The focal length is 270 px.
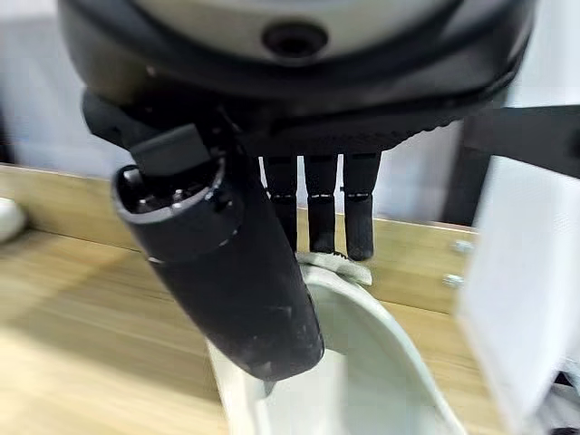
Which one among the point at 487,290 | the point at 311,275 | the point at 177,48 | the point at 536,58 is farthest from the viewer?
the point at 487,290

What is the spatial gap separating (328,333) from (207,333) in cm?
8.2

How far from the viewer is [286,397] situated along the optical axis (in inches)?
5.02

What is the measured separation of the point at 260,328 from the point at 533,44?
243 mm

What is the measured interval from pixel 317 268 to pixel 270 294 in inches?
2.37

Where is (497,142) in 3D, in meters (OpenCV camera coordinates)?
(0.091, -0.036, 0.118)

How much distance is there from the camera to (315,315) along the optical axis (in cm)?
9.6

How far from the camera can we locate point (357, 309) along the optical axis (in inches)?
5.12

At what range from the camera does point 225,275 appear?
0.205 ft

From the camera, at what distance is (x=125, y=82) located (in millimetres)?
50

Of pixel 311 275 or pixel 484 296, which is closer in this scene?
pixel 311 275

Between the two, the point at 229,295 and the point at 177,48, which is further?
the point at 229,295

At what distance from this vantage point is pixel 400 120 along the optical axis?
0.06m

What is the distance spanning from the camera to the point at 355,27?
4.0cm

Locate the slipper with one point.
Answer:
(381, 381)

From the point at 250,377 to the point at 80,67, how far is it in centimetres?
11.7

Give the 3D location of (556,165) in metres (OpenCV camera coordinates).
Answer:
(0.083, -0.019, 0.084)

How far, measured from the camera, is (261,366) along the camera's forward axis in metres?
0.09
